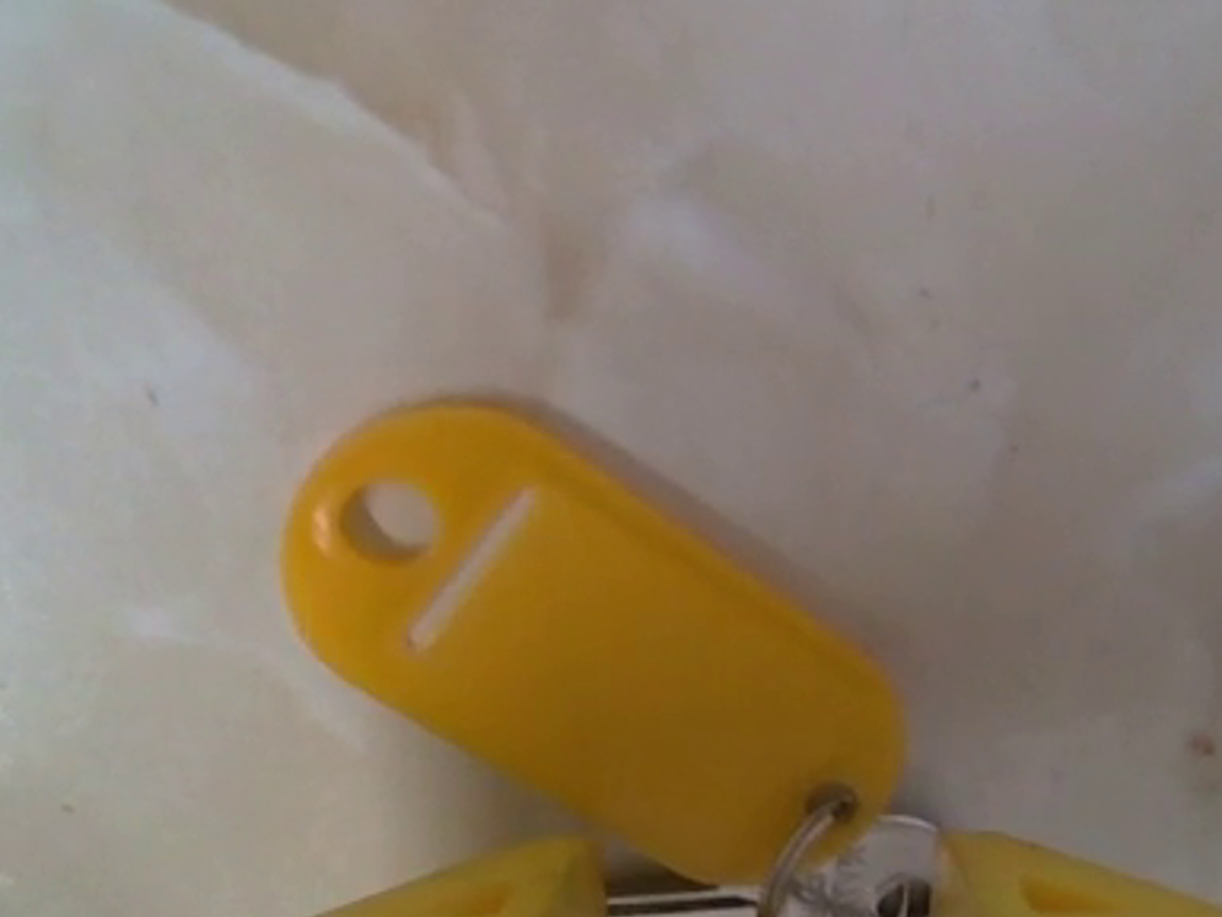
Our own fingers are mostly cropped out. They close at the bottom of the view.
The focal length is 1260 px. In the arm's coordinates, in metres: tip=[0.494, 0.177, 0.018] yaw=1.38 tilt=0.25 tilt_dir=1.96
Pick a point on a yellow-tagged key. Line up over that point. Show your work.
Yellow-tagged key: pixel (561, 632)
Going straight down, the gripper lands at: (761, 860)
Offset right in the image ≈ -0.014 m
Offset up in the image ≈ 0.022 m
Image right, in the arm's axes = (cos(yaw), sin(yaw)) = (cos(1.38), sin(1.38)) = (0.190, 0.982)
Image up, in the arm's axes = (-sin(yaw), cos(yaw)) = (-0.982, 0.190)
Move = offset right · image right + offset up · image up = -0.014 · (0.190, 0.982) + 0.022 · (-0.982, 0.190) = (-0.024, -0.010) m
Goal = tip + move = (0.494, 0.177) + (-0.024, -0.010) = (0.470, 0.167) m
Length of the move = √((-0.024)² + (-0.010)²) = 0.026 m
Lined up to begin with (within 0.02 m)? 0.026 ≥ 0.02, so no
